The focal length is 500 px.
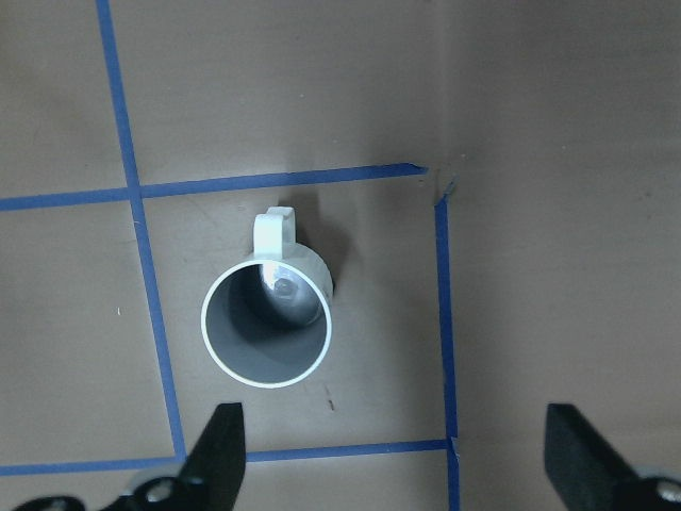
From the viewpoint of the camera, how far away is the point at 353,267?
0.402 meters

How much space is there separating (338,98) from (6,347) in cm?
34.9

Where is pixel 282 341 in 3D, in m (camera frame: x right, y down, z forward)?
(-0.051, 0.067, 0.383)

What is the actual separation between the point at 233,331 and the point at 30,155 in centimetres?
21.1

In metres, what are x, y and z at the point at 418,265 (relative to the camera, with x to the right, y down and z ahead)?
(0.056, 0.009, 0.401)

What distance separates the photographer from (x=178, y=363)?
424 millimetres

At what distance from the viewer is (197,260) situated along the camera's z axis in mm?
403

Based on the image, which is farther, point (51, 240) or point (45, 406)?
point (45, 406)

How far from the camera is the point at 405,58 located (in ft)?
1.195

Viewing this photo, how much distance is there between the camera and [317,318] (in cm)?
40.4

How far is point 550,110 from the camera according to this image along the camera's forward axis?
37.1cm

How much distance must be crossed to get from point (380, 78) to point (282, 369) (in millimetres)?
221

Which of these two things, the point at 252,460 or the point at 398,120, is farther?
the point at 252,460

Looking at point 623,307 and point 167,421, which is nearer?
point 623,307

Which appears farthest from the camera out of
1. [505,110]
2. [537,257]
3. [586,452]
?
[537,257]

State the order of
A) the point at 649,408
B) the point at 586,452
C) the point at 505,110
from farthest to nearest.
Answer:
the point at 649,408 > the point at 505,110 > the point at 586,452

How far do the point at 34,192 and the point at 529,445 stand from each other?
46.2cm

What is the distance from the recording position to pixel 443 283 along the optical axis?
40.4cm

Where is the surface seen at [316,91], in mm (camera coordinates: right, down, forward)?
(-24, -122, 370)

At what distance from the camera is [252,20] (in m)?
0.359

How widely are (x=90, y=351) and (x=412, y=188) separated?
30.2 cm

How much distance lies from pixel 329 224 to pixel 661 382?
0.311 m

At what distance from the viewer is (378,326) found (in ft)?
1.357
